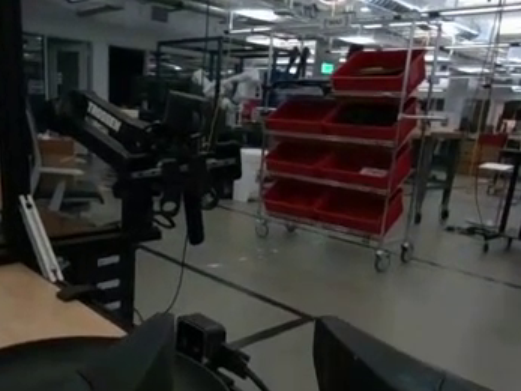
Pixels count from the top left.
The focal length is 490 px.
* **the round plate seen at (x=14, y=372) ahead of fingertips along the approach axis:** 0.273 m
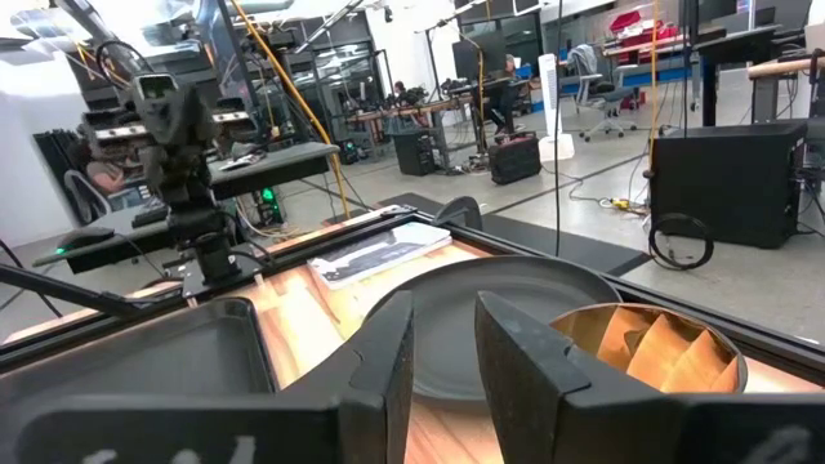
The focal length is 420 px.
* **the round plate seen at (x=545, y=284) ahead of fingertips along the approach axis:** 0.349 m
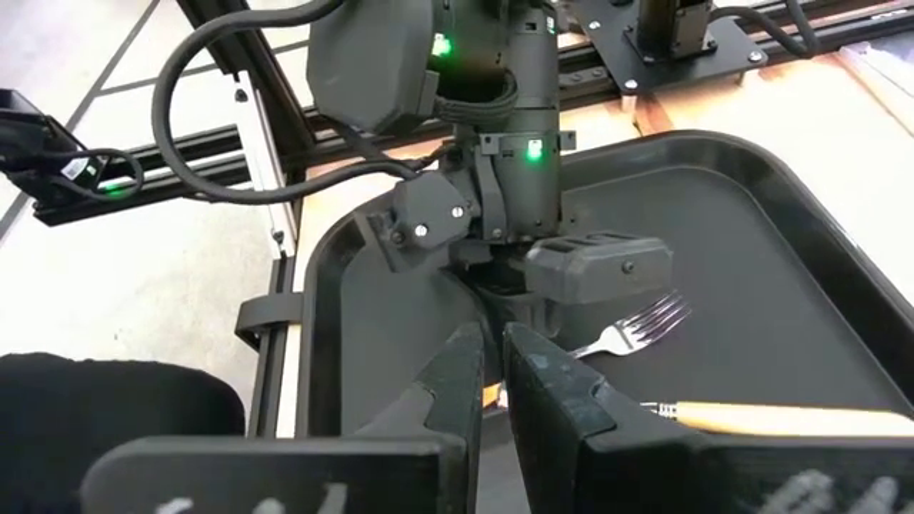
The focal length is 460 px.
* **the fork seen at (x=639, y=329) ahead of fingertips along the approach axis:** 0.166 m
